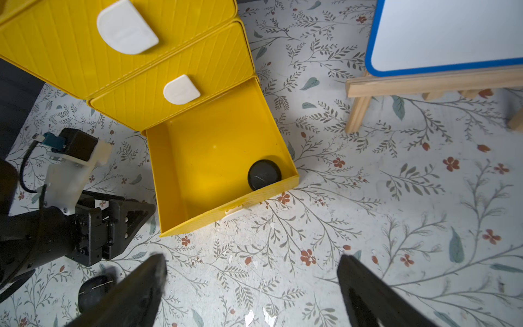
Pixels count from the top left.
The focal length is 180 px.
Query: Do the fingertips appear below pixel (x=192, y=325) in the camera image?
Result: No
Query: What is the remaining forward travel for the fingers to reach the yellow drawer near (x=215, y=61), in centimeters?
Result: About 17.2 cm
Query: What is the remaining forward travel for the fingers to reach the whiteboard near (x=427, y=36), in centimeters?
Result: About 13.3 cm
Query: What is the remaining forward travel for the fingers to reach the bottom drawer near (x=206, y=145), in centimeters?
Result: About 23.6 cm
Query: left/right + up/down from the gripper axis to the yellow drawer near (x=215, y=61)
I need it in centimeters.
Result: 4.6 cm left and 8.8 cm up
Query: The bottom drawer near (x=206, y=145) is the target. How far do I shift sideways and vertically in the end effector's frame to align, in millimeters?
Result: 86 mm left and 35 mm down
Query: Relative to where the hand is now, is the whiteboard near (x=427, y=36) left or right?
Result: Right
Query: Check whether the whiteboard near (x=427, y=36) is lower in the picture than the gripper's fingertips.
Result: No
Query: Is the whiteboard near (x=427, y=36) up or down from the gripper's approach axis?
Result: Up
